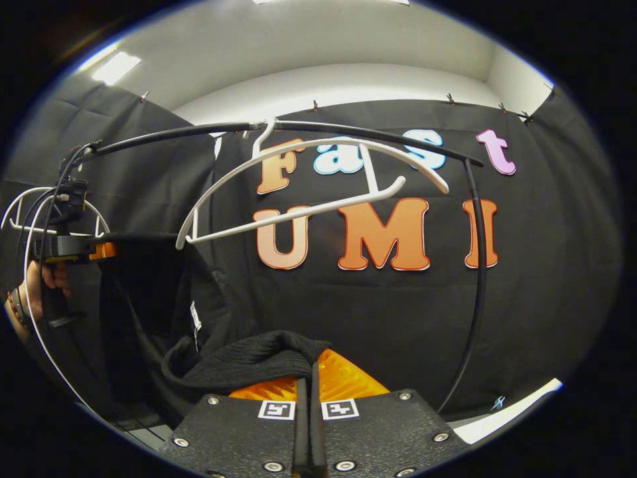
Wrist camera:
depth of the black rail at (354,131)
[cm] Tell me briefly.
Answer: Looking through the camera, the black rail at (354,131) is about 28.7 cm away.
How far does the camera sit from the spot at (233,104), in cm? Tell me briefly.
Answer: The range from the camera to the spot at (233,104) is 134.2 cm.
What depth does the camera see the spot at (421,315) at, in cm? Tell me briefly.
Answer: The spot at (421,315) appears at a camera distance of 71.8 cm.
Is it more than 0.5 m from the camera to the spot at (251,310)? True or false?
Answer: True.
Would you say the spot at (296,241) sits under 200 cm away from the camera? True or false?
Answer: True.
